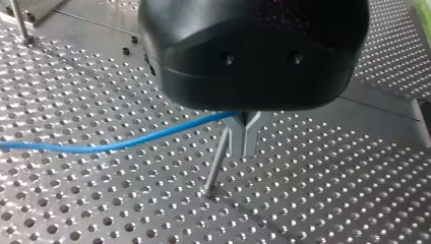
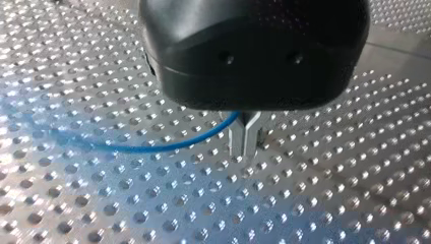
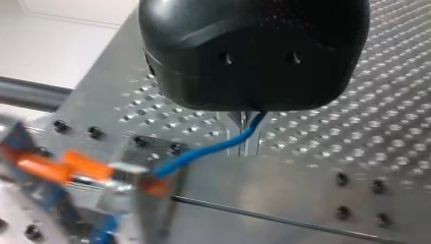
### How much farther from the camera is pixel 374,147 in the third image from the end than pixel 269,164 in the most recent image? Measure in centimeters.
14.9 cm

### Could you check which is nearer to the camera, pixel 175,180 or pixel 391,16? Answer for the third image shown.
Pixel 175,180

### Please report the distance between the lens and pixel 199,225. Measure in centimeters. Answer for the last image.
22.4 cm

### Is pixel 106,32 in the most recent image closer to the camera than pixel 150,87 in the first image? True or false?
False

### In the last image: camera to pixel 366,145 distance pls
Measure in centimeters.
28.5 cm

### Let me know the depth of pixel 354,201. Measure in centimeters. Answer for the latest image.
24.7 cm

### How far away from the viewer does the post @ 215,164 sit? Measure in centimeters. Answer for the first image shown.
28.2 cm

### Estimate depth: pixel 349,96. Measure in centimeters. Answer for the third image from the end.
47.7 cm

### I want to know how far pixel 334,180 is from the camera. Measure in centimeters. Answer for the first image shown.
36.5 cm

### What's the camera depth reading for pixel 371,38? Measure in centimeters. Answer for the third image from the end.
61.5 cm

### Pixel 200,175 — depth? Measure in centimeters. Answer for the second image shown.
22.9 cm

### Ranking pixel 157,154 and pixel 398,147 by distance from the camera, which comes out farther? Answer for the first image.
Pixel 398,147

